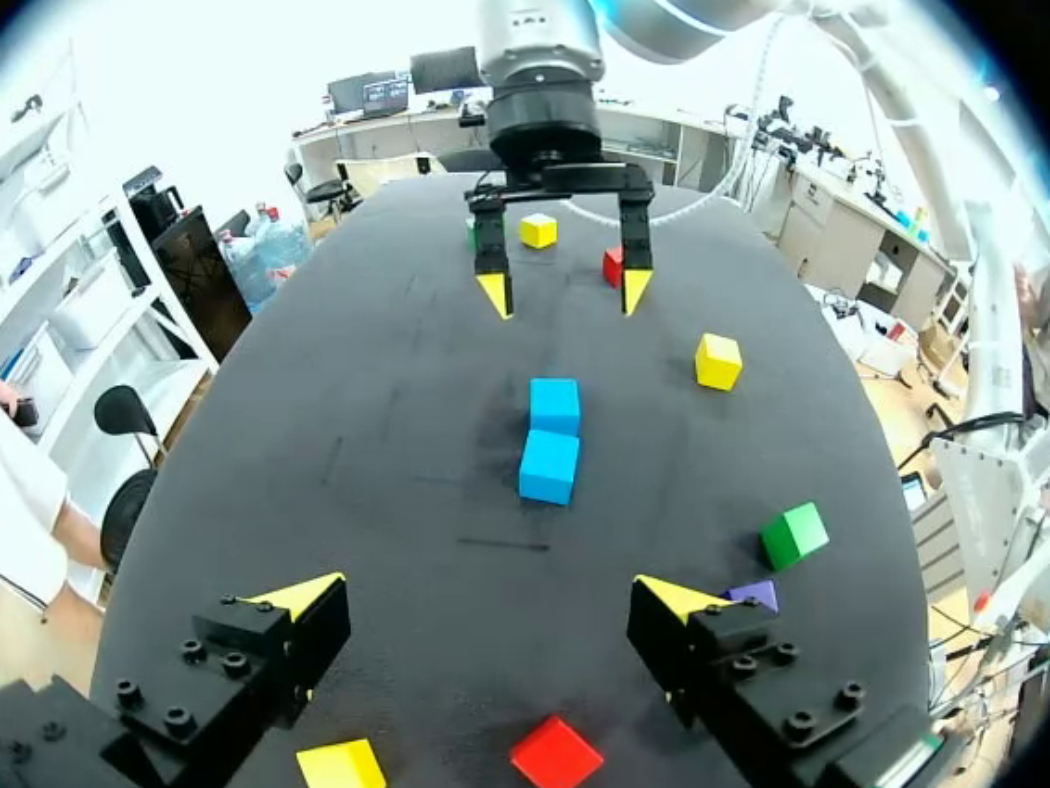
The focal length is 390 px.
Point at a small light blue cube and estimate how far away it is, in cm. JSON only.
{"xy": [550, 457], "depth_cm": 21.6}
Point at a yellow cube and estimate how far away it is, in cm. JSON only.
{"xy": [718, 355], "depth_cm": 25.4}
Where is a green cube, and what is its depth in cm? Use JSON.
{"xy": [796, 533], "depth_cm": 17.2}
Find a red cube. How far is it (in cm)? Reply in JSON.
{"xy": [553, 755], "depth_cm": 12.7}
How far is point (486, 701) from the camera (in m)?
0.167
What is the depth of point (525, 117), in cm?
15.7
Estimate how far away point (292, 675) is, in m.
0.065
